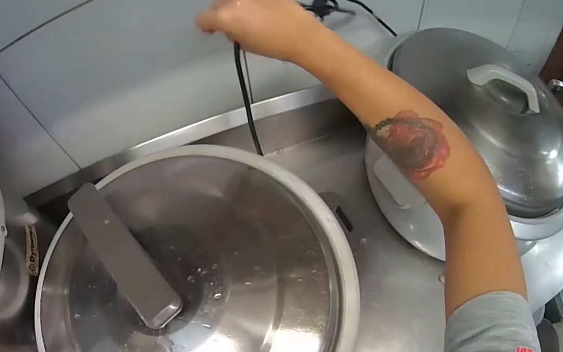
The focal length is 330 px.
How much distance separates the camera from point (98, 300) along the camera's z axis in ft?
1.034

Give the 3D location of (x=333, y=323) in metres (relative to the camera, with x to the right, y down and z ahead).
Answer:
(0.059, 0.154, 0.326)

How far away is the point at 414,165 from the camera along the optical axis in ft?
0.926

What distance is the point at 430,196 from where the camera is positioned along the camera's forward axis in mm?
288

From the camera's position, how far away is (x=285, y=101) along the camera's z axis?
676 mm

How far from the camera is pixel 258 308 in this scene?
1.022ft

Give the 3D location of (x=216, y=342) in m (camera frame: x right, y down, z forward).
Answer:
(-0.061, 0.162, 0.292)

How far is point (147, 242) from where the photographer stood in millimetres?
348

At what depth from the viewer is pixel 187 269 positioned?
32.6cm

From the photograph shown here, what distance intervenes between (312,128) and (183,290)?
2.136 feet

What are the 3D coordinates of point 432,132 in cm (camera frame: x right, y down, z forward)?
(13.2, -4.1, 26.7)

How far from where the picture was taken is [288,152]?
79.8cm

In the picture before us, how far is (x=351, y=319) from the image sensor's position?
13.44 inches
